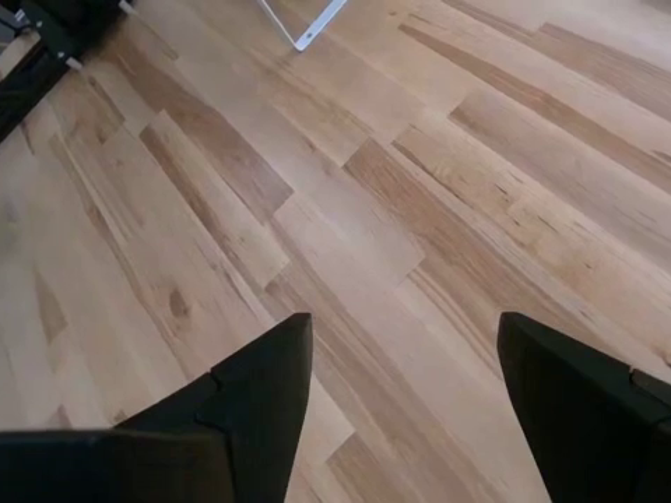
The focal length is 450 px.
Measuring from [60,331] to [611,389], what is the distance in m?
0.547

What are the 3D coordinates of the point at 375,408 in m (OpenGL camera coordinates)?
(0.029, -0.113, -0.324)

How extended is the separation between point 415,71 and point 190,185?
25.3 cm

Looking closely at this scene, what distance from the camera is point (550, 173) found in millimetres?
321

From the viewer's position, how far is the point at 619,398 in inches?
2.41

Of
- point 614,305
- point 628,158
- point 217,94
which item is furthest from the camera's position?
point 217,94

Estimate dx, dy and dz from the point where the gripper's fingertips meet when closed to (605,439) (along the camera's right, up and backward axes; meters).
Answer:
(0.021, -0.009, 0.044)

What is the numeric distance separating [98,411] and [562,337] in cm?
45.9

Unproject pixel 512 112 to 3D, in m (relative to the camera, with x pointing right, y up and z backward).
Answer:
(0.140, 0.110, -0.349)

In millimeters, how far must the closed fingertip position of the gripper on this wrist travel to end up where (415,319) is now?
229

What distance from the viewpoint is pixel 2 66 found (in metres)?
0.752

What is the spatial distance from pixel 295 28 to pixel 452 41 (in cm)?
18.1

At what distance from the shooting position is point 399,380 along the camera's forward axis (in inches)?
12.69

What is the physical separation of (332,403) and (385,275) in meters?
0.104

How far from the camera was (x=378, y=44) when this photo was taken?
431 mm

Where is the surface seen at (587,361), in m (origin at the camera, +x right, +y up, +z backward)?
(0.043, -0.019, -0.075)

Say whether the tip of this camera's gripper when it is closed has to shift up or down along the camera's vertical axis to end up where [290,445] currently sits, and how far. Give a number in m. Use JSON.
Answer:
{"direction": "down", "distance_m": 0.018}

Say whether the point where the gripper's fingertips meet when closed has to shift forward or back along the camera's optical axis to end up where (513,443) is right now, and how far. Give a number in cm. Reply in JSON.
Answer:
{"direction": "forward", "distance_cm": 17.0}

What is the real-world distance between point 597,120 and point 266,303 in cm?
29.7

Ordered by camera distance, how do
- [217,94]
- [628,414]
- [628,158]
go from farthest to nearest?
[217,94]
[628,158]
[628,414]

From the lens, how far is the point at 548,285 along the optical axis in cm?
29.8

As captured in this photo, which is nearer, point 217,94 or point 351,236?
point 351,236

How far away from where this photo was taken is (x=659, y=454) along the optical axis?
0.053 meters

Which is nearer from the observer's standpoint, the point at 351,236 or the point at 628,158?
the point at 628,158

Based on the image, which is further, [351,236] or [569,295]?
[351,236]

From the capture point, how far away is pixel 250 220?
0.431 metres

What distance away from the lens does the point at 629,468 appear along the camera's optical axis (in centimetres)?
5.9
